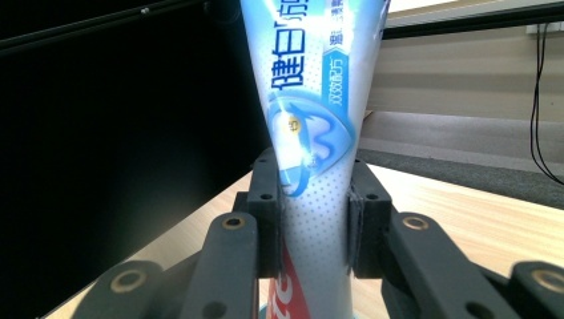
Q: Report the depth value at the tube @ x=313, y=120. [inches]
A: roughly 3.3 in
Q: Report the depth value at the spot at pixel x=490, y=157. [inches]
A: roughly 51.3 in
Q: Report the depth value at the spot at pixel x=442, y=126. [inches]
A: roughly 54.7 in
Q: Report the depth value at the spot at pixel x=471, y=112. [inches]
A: roughly 48.7 in
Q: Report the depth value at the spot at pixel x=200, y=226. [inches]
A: roughly 18.7 in
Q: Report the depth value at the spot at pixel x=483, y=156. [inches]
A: roughly 52.0 in
